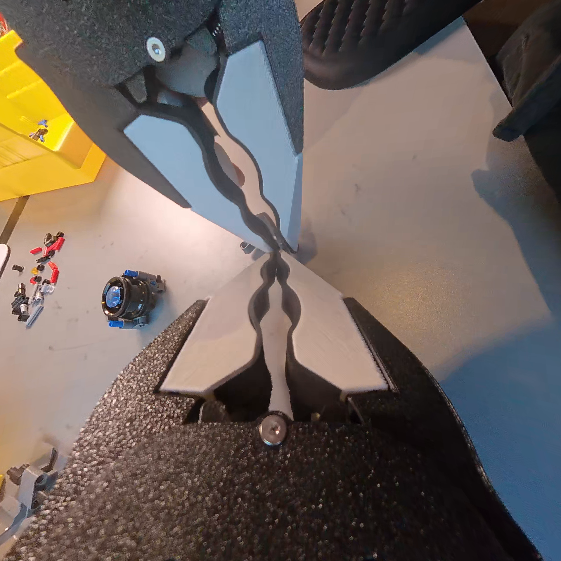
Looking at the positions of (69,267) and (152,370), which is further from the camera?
(69,267)

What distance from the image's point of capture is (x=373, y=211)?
167 mm

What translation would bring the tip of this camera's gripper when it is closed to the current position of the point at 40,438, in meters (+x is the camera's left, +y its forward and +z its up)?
(0.199, 0.042, -0.145)

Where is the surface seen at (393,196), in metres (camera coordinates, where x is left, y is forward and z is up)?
(-0.080, 0.166, 0.059)

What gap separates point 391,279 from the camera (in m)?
0.147

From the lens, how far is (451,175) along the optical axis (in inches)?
6.18

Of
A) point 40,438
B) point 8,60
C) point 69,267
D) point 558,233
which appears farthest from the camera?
point 8,60

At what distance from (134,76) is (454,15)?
10.84 inches

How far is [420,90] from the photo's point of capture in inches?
7.47

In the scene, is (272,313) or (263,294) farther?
(272,313)

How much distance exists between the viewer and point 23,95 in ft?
1.353

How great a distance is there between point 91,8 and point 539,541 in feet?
0.802

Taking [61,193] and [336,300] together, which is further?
[61,193]

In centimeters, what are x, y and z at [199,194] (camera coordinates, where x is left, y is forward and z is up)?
(4.1, 11.9, 4.3)

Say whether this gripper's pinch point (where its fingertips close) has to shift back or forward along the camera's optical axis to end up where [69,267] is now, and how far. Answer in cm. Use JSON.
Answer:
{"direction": "forward", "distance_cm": 11.4}

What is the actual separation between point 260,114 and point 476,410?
0.166 m

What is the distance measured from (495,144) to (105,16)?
21.1 centimetres

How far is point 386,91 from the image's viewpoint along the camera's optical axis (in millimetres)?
202

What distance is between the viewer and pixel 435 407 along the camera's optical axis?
0.060 m

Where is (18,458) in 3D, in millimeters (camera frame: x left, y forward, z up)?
(217, 195, -147)

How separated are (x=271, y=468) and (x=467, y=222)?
167 millimetres

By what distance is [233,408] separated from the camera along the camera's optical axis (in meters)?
0.070

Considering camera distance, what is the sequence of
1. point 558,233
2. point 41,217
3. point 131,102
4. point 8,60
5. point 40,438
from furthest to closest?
1. point 8,60
2. point 41,217
3. point 40,438
4. point 558,233
5. point 131,102

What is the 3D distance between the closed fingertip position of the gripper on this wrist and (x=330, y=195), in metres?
0.073

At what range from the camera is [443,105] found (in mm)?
177

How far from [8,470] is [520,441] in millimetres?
329

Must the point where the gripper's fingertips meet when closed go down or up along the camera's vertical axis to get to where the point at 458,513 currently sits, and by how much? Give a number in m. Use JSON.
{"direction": "down", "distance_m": 0.055}
